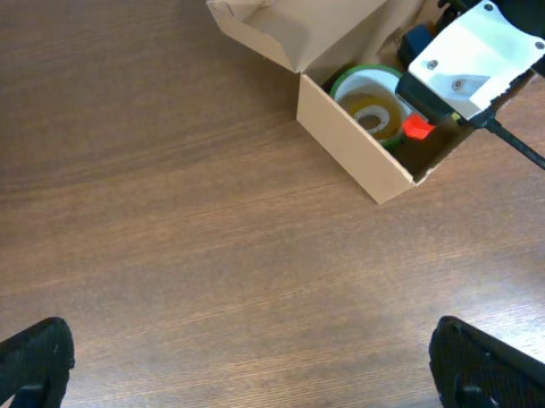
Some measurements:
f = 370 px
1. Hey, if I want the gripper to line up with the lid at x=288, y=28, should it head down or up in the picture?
up
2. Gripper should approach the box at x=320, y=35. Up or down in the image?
up
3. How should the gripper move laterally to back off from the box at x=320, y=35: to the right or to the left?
left
